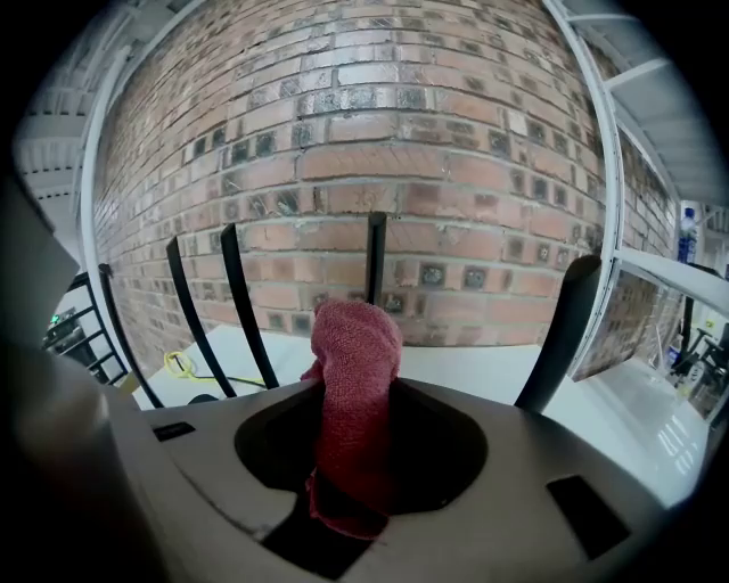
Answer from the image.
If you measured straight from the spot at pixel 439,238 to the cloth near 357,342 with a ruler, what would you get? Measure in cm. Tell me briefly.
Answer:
Straight line: 25.1 cm.
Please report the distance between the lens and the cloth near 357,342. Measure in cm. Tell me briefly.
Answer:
Looks like 8.7 cm.
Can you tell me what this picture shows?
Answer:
A wide-angle view shows a reddish cloth in front of a dark opening in a grey piece, with black upright bars, a white surface and a brick wall behind it.
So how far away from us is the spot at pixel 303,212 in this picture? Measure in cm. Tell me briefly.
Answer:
Looks like 28.0 cm.
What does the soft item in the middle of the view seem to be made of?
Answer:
It seems to be made of a fuzzy, towel-like fabric.
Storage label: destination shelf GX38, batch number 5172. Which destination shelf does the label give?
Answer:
The label gives destination shelf GX38.
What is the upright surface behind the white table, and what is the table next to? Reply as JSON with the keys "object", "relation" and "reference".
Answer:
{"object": "white table", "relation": "next to", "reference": "brick wall"}
